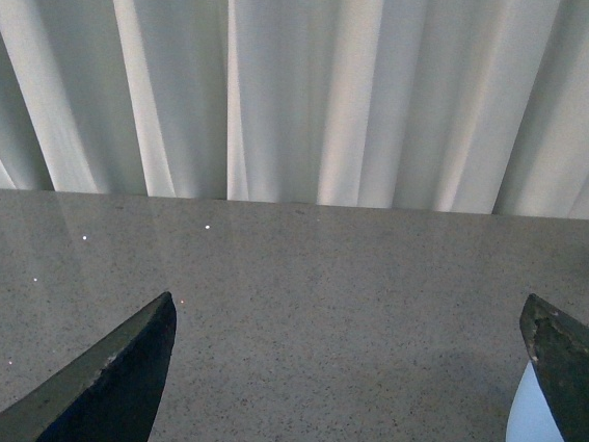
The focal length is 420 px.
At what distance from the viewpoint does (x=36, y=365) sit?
0.405 meters

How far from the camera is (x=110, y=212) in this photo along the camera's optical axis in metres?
0.650

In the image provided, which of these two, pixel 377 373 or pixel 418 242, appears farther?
pixel 418 242

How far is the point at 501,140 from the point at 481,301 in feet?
0.802

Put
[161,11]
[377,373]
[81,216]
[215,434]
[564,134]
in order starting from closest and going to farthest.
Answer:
[215,434]
[377,373]
[161,11]
[564,134]
[81,216]

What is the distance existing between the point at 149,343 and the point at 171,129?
57.3cm

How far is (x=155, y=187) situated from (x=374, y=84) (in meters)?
0.381

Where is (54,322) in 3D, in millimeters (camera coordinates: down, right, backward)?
(110, -260, -452)

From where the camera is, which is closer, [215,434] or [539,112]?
[215,434]

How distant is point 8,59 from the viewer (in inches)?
23.99

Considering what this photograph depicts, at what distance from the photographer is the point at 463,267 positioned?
548 mm

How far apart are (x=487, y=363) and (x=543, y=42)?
15.84 inches

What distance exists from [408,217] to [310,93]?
245mm

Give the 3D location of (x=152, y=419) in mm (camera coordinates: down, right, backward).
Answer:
(43, -30, -89)

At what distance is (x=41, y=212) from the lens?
25.47 inches

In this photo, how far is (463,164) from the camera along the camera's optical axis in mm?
609

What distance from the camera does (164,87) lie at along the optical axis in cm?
57.7

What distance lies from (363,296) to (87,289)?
1.079 feet

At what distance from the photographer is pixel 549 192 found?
638 mm

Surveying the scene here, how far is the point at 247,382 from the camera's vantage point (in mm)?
393

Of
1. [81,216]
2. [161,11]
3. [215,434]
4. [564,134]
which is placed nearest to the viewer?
[215,434]

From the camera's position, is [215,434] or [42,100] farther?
[42,100]

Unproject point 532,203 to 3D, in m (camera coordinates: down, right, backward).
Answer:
(-0.029, 0.385, -0.655)
